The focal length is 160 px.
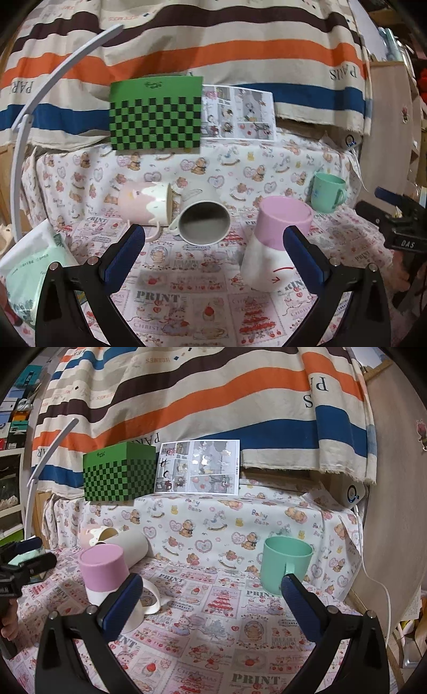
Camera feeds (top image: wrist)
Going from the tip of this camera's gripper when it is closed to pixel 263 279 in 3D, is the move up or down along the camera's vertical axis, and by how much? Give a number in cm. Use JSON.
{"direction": "down", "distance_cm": 8.4}

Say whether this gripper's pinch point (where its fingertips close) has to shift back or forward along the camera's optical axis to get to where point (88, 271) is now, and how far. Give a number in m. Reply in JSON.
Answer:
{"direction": "back", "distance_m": 0.078}

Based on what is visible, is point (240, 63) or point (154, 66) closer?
point (154, 66)

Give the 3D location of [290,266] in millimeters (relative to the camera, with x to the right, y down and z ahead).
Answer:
(88, 99, 150)

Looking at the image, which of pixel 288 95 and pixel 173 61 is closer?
pixel 173 61

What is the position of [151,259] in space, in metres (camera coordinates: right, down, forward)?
(-0.091, 0.122, 0.212)

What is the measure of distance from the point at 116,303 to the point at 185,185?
256 mm

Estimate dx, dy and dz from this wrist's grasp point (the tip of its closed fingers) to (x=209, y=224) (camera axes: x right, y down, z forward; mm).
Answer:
(-5, 49, 160)

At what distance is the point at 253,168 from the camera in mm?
345

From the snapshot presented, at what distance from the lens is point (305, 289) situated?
15.6 cm

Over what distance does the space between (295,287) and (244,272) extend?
0.251 ft

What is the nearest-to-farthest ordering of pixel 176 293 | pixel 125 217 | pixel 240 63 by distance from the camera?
pixel 176 293, pixel 125 217, pixel 240 63

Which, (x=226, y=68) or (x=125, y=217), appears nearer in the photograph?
(x=125, y=217)

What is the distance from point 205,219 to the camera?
0.990ft

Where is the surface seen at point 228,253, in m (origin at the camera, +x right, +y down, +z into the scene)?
(0.024, 0.118, 0.236)

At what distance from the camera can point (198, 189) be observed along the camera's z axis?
283 millimetres

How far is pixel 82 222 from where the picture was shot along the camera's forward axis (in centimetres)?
27.0

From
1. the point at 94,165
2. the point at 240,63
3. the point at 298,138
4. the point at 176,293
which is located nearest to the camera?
the point at 176,293

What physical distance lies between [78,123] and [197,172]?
31.5cm

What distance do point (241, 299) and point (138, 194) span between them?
0.732 ft

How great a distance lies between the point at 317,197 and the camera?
0.351 metres

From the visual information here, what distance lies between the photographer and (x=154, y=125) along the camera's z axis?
0.878ft

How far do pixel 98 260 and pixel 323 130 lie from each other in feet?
2.160

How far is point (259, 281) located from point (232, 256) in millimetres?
72

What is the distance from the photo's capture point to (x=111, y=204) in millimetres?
311

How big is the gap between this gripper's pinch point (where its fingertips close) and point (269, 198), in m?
0.087

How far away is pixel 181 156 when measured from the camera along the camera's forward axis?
31.1cm
